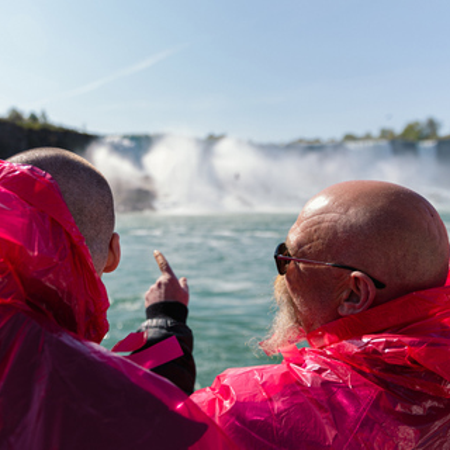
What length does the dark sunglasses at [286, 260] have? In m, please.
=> Estimated 0.140 meters.
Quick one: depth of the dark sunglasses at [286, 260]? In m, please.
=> Maybe 0.787 meters.
